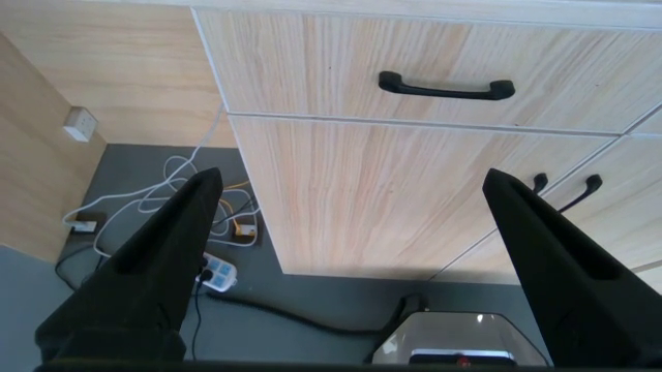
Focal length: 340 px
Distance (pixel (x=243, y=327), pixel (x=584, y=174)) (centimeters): 87
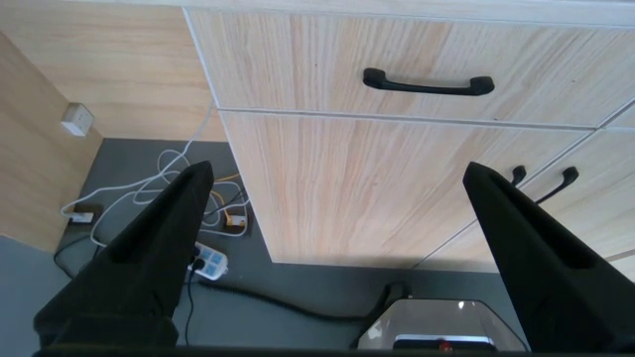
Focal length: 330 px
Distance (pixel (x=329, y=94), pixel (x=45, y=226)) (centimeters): 107
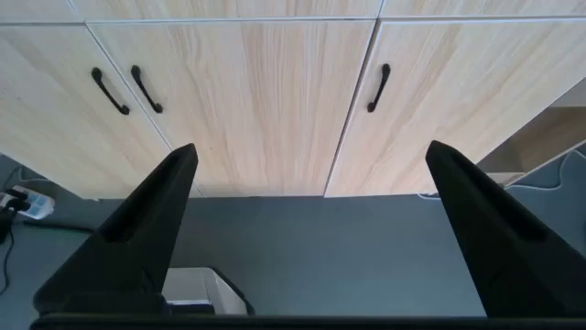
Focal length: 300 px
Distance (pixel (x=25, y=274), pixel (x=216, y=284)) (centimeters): 64
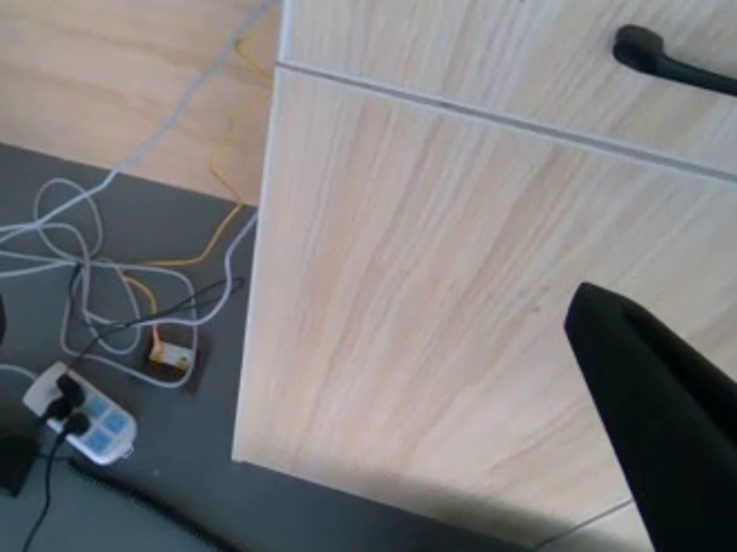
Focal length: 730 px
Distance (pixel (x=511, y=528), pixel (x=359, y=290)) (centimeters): 55
